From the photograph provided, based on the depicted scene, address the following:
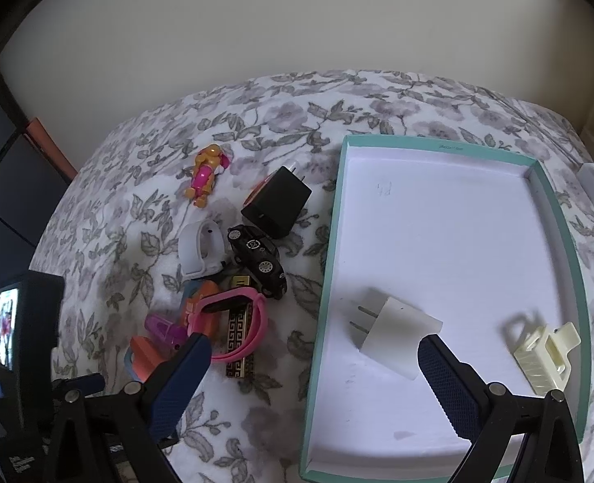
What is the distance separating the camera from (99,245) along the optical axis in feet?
1.009

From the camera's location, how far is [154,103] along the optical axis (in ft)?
1.881

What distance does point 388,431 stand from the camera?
12.6 centimetres

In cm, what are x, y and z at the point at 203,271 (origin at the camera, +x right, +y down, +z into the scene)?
(-7.4, 2.3, 18.8)

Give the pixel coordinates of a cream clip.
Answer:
[545, 358]

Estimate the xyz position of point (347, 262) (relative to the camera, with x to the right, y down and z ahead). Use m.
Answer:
(0.040, 0.017, 0.198)

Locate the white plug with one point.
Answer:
(394, 337)

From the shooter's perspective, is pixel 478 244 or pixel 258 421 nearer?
pixel 258 421

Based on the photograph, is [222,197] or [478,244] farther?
[222,197]

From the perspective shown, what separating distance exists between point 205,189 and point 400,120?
0.254 m

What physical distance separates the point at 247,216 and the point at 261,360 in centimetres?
12.1

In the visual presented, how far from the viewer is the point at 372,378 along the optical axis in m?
0.149

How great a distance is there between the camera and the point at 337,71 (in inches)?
15.54

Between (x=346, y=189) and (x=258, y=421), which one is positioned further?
(x=346, y=189)

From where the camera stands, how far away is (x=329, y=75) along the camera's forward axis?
1.280 ft

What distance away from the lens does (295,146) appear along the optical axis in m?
0.293

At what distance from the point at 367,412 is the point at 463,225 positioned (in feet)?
0.571

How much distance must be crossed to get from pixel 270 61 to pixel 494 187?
47.2 centimetres

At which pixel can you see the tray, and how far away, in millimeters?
[332,260], 174 millimeters

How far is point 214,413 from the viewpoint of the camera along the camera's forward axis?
0.524ft
